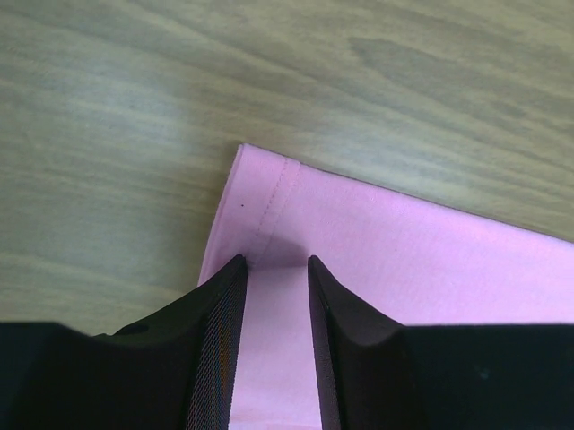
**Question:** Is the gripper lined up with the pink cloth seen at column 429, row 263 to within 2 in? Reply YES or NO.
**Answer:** NO

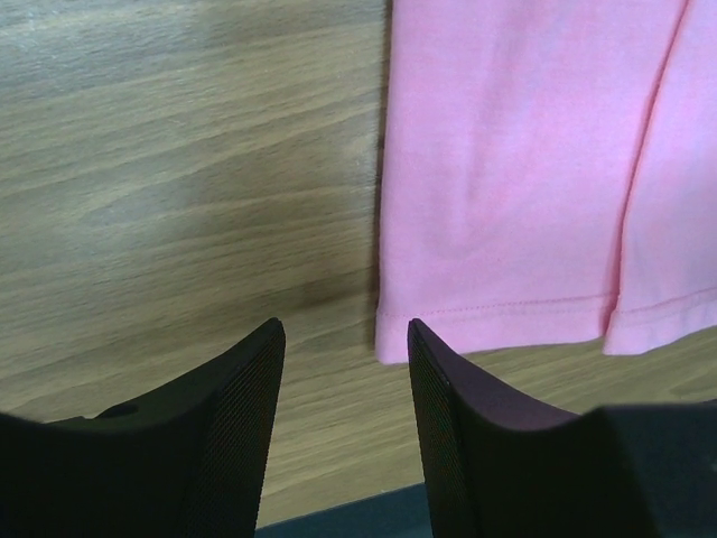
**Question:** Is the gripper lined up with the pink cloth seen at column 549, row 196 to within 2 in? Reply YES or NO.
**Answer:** NO

